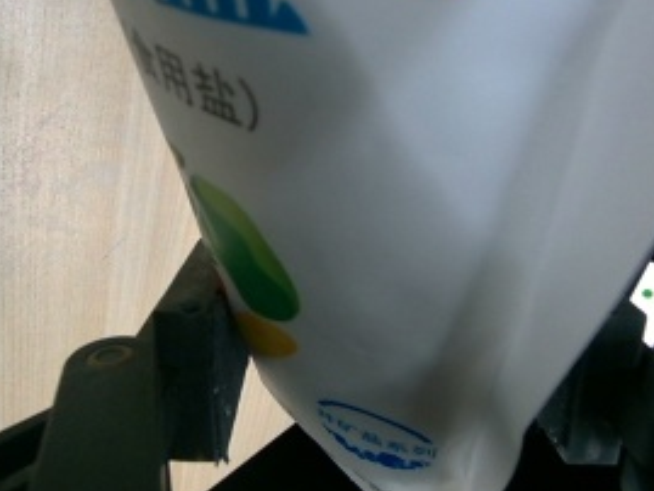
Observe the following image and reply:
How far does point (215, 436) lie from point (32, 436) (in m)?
0.025

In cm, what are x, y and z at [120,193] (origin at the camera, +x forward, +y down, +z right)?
(20.9, -2.1, -8.2)

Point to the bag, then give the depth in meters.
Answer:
(395, 159), 0.052 meters

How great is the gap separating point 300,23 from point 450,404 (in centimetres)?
5.7

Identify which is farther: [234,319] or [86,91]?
[86,91]

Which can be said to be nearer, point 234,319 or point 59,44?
point 234,319

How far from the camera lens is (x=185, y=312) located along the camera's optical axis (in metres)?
0.080

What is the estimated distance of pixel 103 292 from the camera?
223 millimetres

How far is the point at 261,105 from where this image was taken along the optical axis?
0.052m

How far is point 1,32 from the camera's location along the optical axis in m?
0.151

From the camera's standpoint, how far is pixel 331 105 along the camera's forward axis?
0.163 feet

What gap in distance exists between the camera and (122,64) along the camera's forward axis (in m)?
0.186

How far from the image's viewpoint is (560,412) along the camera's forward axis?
0.083m

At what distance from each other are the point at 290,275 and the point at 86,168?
0.153 m

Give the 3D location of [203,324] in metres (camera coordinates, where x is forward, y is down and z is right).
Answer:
(0.078, 0.012, -0.018)

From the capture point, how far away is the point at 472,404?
77 mm

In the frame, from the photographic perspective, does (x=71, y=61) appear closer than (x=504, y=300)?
No

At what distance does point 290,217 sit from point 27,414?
0.696 ft
